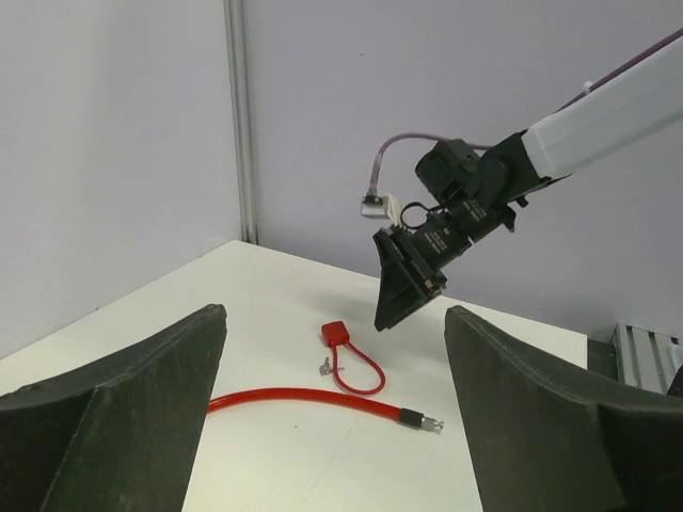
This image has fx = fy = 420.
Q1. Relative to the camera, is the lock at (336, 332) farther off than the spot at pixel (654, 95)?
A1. yes

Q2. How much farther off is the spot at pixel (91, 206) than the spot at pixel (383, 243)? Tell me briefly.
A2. Just about 103mm.

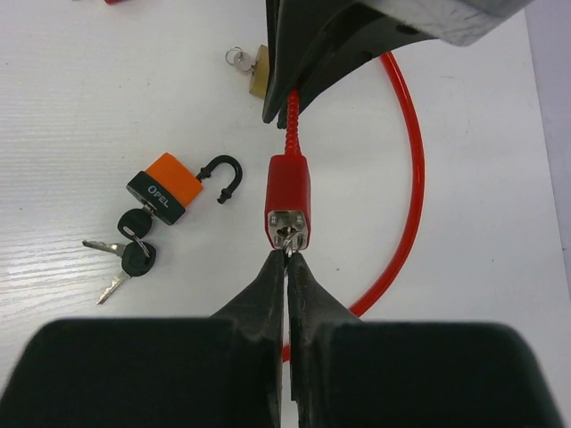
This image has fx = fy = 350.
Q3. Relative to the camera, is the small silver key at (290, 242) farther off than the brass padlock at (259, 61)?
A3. no

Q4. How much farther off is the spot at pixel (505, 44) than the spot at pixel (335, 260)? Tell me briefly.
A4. Just about 157mm.

